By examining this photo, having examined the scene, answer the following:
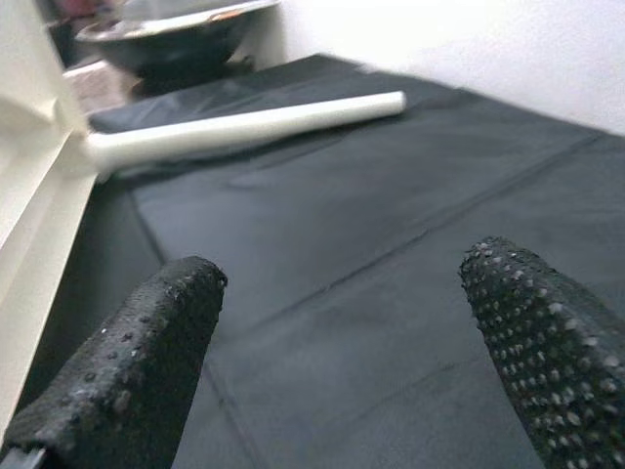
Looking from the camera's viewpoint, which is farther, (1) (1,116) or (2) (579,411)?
(1) (1,116)

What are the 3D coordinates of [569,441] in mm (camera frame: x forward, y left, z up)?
(63, -41, -33)

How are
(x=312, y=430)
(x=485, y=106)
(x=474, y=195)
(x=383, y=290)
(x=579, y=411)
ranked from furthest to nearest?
1. (x=485, y=106)
2. (x=474, y=195)
3. (x=383, y=290)
4. (x=312, y=430)
5. (x=579, y=411)

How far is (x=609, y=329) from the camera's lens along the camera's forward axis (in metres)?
0.06

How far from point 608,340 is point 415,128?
0.47 m

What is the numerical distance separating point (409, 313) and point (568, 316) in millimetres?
196

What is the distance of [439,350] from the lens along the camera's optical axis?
23.2cm

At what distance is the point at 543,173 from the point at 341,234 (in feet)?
0.68

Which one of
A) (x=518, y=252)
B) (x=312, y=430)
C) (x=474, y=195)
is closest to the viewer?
(x=518, y=252)

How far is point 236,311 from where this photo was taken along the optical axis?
278 mm

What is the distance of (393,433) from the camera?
19.7 cm

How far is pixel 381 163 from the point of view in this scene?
43.1 centimetres

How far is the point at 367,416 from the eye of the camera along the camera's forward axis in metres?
0.20

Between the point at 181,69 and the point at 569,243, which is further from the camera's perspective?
the point at 181,69

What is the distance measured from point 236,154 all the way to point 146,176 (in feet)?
0.36

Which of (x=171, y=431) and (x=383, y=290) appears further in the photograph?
(x=383, y=290)

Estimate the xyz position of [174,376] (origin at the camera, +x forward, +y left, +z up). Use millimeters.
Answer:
(70, 25, -25)

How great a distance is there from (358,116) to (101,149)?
0.32m

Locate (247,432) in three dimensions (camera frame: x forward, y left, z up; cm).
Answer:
(20.6, 3.5, -10.4)

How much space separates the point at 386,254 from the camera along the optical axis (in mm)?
307

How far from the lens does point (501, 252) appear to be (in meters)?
0.09

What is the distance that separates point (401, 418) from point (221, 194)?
29.2 centimetres

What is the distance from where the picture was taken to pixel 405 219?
34.2 cm
